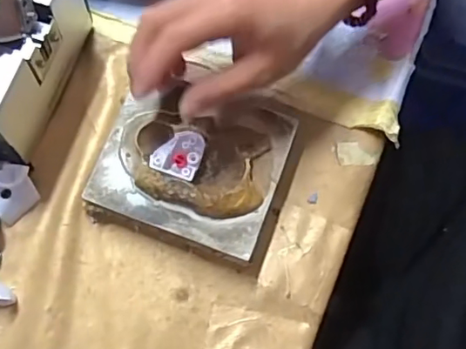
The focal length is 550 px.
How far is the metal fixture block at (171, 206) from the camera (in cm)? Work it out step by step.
Endpoints: (109, 134), (285, 197)
Real size ≈ 12.7 cm
Apparent size = sqrt((285 - 109)^2 + (197 - 134)^2) = 187 px
Depth = focal length * real size / apparent size = 550 * 12.7 / 187 = 37.4 cm
